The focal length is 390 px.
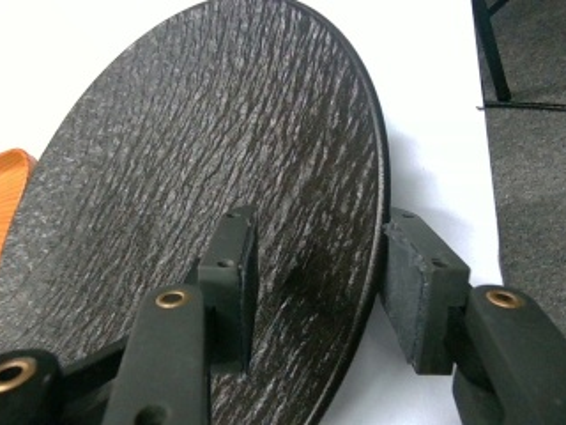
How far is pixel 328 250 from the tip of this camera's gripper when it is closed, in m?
0.017

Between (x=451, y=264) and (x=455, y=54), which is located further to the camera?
(x=455, y=54)

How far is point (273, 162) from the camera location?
0.419 ft

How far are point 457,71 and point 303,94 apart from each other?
55mm

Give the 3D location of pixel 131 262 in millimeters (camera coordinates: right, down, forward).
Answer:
(-62, 21, 158)

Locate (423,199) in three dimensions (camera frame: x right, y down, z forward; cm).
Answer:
(4.6, -0.4, 12.4)

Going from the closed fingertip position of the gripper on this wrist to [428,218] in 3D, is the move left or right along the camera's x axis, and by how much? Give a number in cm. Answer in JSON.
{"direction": "right", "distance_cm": 3.7}

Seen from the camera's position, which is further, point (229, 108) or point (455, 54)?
point (229, 108)

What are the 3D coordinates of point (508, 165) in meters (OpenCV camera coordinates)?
(0.419, -0.087, 0.709)

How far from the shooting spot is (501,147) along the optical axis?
725 millimetres

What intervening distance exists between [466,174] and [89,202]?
16.6 centimetres

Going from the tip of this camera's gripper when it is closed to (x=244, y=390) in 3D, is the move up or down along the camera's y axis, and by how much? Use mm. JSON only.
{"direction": "down", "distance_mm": 38}

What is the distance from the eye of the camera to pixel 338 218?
9.7cm

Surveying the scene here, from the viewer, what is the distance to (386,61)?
0.149m

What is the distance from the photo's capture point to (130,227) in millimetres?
167

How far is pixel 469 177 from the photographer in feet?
0.392

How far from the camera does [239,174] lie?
0.137 metres

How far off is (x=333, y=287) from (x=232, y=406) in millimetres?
39

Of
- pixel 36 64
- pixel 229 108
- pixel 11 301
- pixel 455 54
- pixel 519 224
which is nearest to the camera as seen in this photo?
pixel 455 54

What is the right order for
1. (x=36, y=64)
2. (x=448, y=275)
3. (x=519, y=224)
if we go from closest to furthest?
(x=448, y=275) < (x=36, y=64) < (x=519, y=224)

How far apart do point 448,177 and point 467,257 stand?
2.6 centimetres

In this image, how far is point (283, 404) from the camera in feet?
0.286

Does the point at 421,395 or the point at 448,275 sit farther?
the point at 421,395

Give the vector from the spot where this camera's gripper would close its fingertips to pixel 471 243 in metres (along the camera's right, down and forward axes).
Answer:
(0.046, 0.003, 0.001)

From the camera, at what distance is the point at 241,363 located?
2.97 inches

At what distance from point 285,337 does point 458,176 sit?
0.074m

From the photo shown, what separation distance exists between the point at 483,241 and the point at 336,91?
0.203 ft
